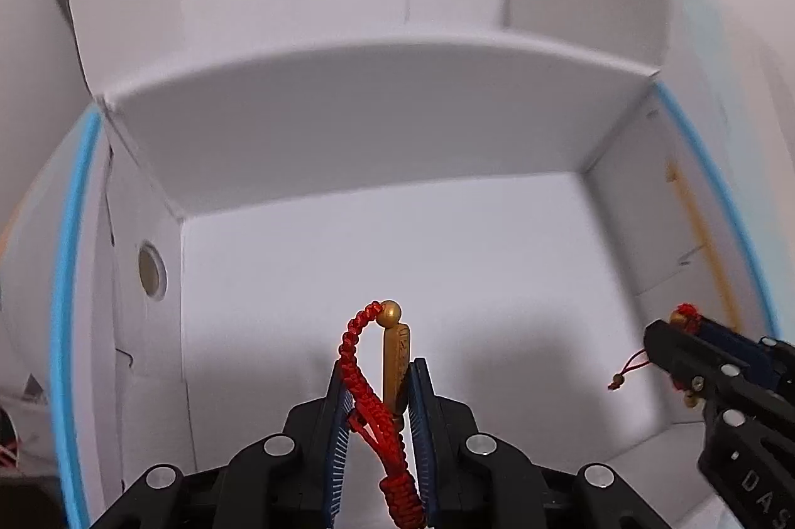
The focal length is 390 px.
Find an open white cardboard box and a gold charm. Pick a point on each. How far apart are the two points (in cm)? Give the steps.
Open white cardboard box: pixel (381, 140), depth ≈ 22.1 cm
Gold charm: pixel (394, 354), depth ≈ 11.4 cm
Offset in the image plane ≈ 10.7 cm
Depth offset = 22.1 − 11.4 = 10.7 cm
Straight-line distance = √(offset in the image plane² + depth offset²) = √(10.7² + 10.7²) = 15.1 cm
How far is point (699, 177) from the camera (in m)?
0.17
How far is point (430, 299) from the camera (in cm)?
24.1
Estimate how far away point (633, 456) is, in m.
0.21
